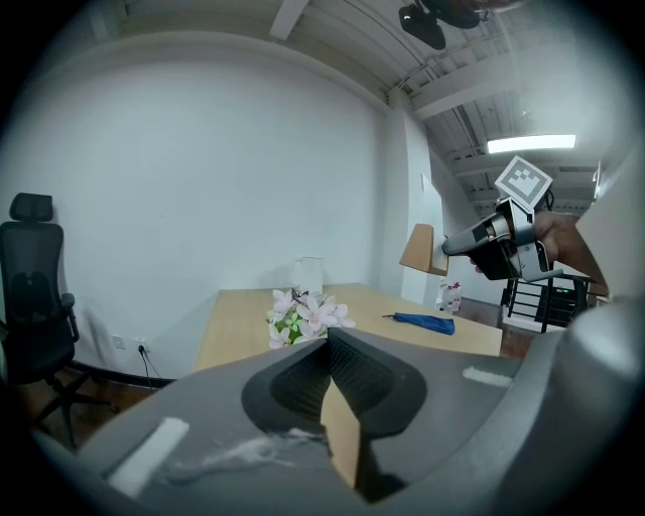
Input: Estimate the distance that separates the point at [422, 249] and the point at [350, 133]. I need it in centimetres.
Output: 136.0 centimetres
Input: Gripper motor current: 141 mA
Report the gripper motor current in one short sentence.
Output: The gripper motor current is 141 mA.
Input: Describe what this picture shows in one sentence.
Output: A fisheye view over a dark gripper shows a light wooden table with pink-and-white flowers, a blue folded item and a lamp-like tan shade, with a black office chair by a white wall and a hand holding another device on the right.
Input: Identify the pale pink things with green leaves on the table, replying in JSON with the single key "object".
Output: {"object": "flowers"}
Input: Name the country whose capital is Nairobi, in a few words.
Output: Kenya
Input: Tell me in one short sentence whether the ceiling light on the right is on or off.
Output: The ceiling light is on.
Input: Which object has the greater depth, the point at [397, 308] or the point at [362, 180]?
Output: the point at [362, 180]
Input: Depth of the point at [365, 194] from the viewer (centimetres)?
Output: 120.5 centimetres
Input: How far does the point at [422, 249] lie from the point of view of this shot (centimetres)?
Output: 17.0 centimetres
